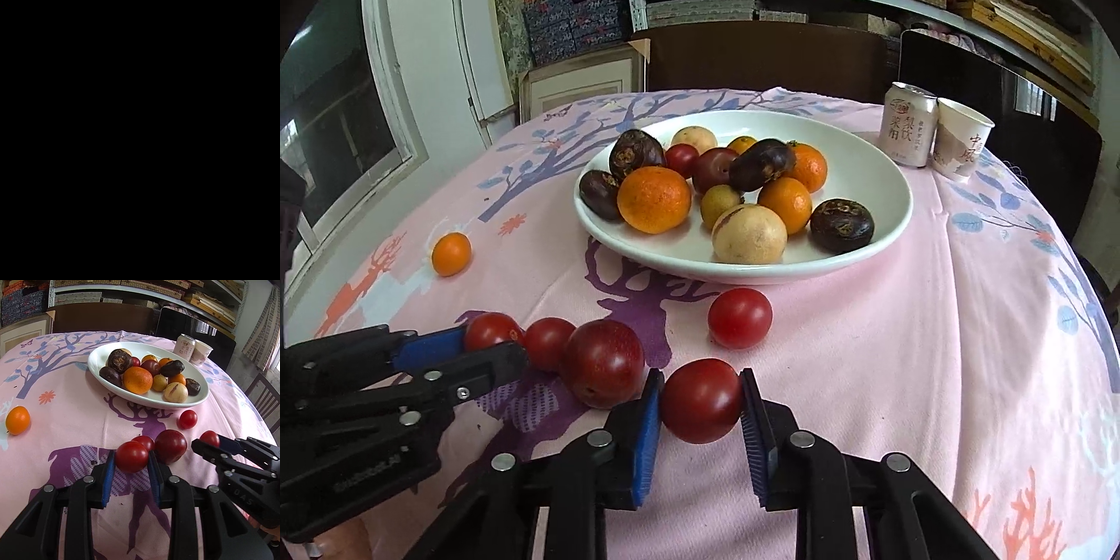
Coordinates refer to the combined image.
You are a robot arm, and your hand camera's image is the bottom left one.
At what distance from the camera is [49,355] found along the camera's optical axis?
0.864ft

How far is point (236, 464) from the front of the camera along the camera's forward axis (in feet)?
0.30

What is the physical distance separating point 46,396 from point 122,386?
0.425ft

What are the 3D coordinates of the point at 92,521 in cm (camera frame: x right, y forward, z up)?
(-4.4, 9.5, -9.9)

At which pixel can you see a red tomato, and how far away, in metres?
[132, 457], 0.107 metres

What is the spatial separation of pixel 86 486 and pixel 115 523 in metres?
0.07

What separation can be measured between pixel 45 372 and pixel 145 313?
1.03 m

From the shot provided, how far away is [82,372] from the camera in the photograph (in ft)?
0.77

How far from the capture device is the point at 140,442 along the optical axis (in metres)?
0.14

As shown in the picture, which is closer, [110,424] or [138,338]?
[110,424]

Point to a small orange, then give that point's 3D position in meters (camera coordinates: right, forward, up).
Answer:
(17, 420), at (-0.154, 0.114, 0.000)

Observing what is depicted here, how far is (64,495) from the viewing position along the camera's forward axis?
0.06m

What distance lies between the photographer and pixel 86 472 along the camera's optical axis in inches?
5.05

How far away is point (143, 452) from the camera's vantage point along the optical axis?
11.2cm

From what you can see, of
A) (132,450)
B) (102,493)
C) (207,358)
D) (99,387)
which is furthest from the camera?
(207,358)

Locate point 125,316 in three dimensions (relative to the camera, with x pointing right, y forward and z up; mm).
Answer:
(-102, 827, 844)

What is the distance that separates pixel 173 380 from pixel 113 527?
0.780 feet

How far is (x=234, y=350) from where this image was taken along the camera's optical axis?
1096 millimetres

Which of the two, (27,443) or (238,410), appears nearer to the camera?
(27,443)
